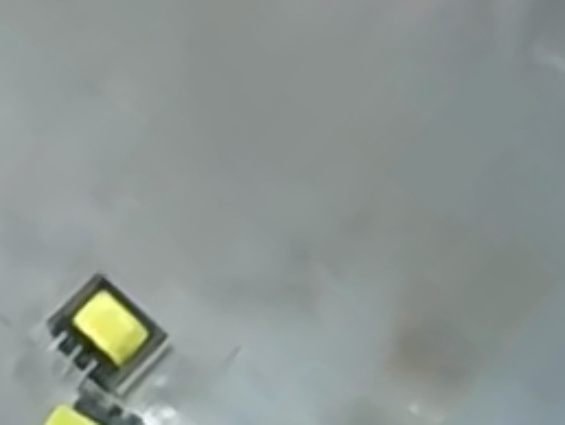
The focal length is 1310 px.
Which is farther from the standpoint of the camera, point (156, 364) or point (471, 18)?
point (471, 18)

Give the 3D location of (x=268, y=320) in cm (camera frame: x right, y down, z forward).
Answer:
(-0.4, 2.7, 32.5)

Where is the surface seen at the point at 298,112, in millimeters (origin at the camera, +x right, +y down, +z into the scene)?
(4, -26, 342)

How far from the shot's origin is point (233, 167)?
0.337 metres

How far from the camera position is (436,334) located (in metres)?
0.327

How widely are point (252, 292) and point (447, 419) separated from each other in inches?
2.28

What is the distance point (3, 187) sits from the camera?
1.093ft

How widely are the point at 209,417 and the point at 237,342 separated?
0.065 feet

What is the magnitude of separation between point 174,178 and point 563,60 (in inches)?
4.25

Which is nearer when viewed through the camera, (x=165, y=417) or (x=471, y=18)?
(x=165, y=417)

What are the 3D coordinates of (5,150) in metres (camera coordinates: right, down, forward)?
(-0.071, -0.016, 0.337)

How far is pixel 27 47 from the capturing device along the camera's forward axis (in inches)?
13.58

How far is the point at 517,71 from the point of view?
1.146ft

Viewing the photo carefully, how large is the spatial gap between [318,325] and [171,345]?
37 mm

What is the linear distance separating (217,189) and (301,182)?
0.021 m

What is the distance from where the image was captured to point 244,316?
32.5 centimetres

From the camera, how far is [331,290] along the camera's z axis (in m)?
0.330

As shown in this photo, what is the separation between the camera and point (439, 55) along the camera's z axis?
13.78 inches

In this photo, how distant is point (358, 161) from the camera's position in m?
0.340

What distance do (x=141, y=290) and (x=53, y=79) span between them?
0.203 ft
